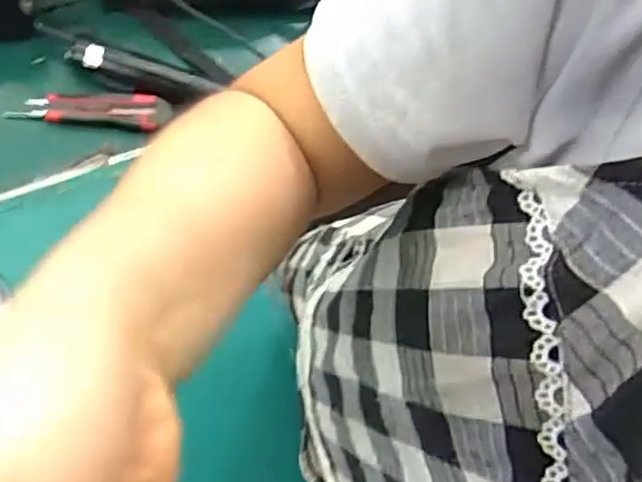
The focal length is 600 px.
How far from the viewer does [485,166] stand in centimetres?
27.7

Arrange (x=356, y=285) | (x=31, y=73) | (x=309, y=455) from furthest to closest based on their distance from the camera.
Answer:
(x=31, y=73)
(x=309, y=455)
(x=356, y=285)

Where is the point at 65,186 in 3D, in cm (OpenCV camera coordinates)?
(-26.8, -5.7, 58.2)

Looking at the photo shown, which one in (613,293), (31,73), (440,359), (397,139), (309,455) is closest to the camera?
(613,293)

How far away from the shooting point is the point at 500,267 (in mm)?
262

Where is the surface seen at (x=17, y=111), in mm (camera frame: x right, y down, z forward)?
(-329, -141, 586)

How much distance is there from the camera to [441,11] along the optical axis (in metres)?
0.233

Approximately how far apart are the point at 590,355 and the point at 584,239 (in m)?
0.041

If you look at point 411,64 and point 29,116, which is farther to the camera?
point 29,116

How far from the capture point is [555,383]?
9.74 inches

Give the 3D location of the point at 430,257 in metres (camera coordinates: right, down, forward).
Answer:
(0.046, 0.007, 0.296)

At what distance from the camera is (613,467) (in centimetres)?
23.7

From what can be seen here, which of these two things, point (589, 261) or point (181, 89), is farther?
point (181, 89)

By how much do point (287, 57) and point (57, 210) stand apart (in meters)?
0.380

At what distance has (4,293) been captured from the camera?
337 millimetres

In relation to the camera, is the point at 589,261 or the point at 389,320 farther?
the point at 389,320

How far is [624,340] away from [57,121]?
0.555 m

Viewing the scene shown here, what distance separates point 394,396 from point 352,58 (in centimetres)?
17.8

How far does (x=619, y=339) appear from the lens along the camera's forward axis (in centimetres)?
23.1

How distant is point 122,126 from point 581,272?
50.7 cm

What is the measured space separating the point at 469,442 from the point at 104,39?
54.6 centimetres

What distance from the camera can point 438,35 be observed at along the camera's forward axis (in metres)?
0.234

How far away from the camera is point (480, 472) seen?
292 mm
